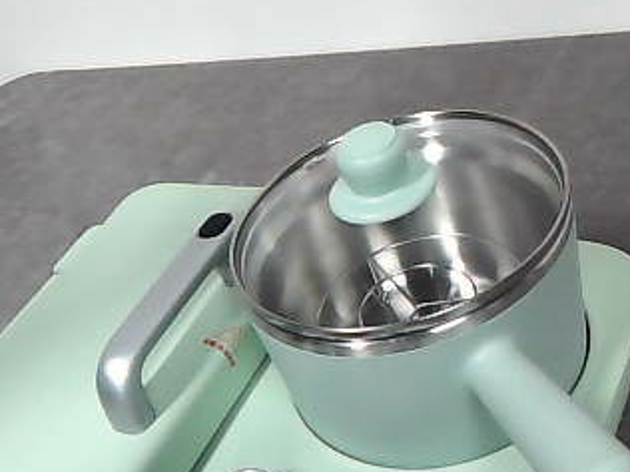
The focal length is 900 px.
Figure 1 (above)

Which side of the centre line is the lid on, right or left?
right

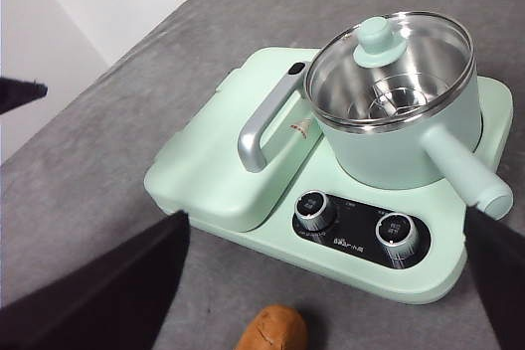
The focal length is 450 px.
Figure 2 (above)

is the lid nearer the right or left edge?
right

